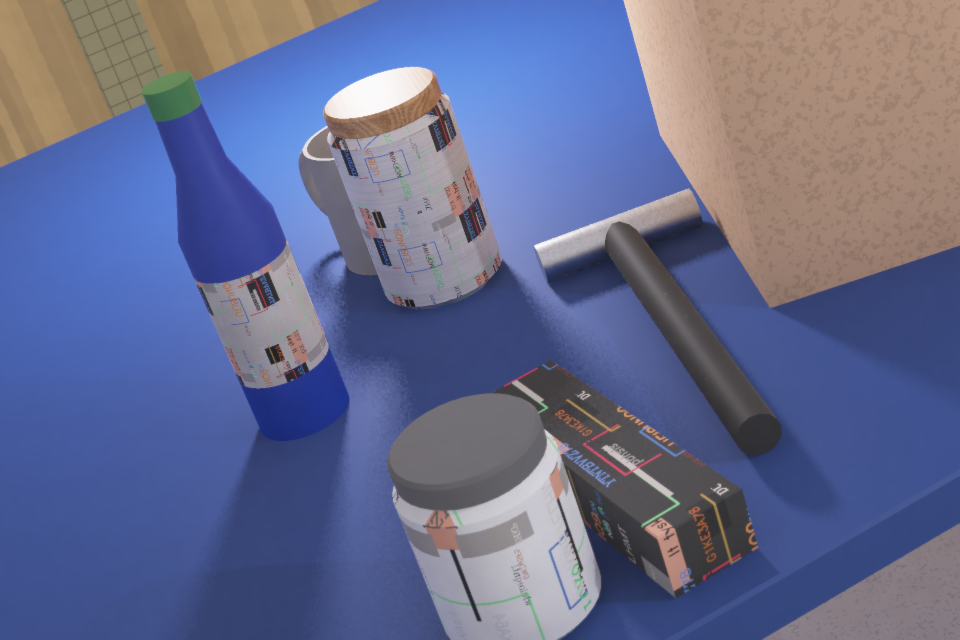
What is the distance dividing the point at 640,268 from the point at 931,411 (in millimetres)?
232

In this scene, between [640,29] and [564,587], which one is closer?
[564,587]

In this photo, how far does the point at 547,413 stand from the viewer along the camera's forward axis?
875 millimetres

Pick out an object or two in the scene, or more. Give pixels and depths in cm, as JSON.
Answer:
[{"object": "hammer", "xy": [669, 307], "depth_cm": 95.8}]

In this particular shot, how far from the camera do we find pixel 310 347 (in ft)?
3.25

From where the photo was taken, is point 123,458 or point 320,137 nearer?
point 123,458

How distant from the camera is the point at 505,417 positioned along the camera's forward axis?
0.76 meters

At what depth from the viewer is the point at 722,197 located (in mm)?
1018

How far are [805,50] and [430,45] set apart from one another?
733 millimetres

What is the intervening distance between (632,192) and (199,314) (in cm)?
33.2

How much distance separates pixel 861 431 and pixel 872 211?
168 millimetres

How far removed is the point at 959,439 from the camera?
81.0cm

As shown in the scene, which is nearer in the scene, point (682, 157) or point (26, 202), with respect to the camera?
point (682, 157)

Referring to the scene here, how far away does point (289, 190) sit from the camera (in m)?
1.37

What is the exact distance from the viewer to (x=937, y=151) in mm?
940

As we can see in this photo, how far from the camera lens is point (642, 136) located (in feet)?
4.09

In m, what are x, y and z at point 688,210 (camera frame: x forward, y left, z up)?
(1.074, -0.137, 0.072)

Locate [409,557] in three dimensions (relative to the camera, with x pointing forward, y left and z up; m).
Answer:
(0.864, 0.037, -0.126)
